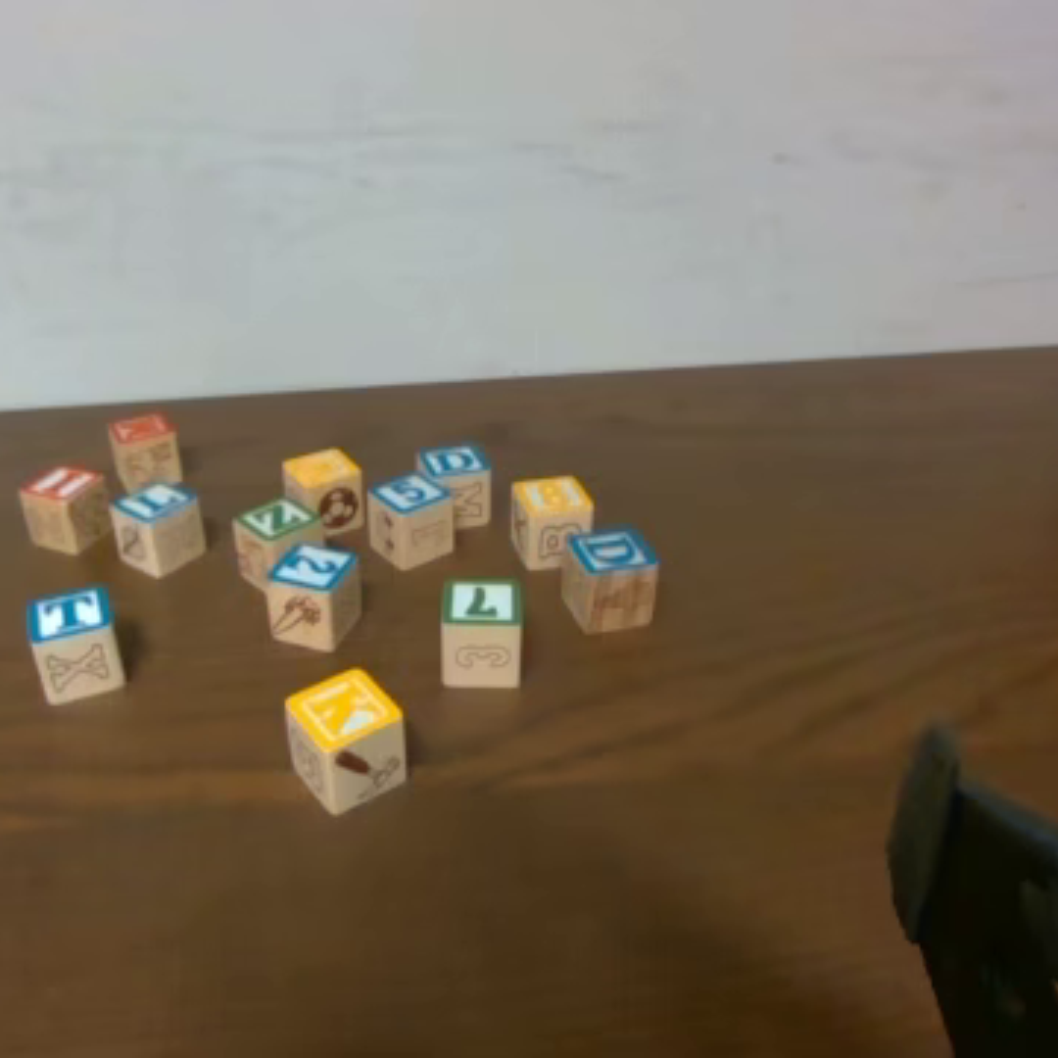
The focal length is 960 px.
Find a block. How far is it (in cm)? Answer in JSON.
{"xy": [345, 730], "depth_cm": 30.5}
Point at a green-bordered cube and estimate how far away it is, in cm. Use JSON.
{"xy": [483, 603], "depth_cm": 35.9}
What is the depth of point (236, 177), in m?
0.553
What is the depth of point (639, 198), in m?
0.582
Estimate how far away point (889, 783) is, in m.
0.317
